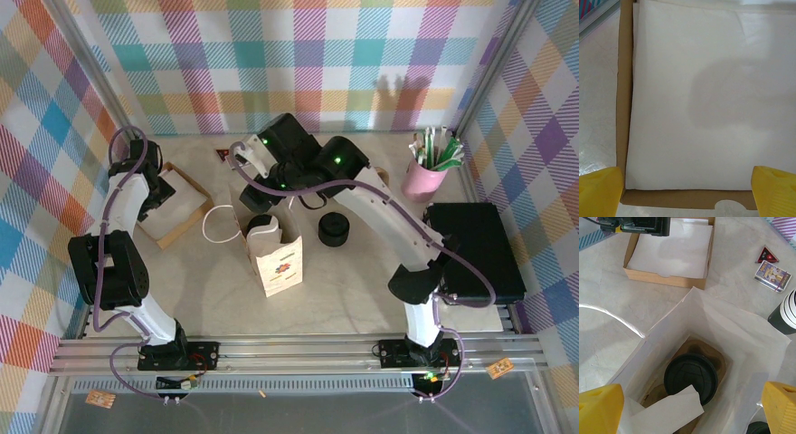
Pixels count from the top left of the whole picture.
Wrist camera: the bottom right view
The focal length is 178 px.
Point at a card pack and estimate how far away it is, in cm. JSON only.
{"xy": [773, 275], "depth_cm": 48.2}
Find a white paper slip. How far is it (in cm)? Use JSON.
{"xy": [669, 409], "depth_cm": 23.9}
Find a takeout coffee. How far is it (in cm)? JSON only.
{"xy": [691, 378], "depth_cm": 27.9}
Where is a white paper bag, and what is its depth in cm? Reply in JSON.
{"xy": [745, 347], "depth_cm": 25.4}
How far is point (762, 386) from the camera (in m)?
0.172
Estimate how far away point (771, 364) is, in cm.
17.9
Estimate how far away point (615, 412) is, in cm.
8.5
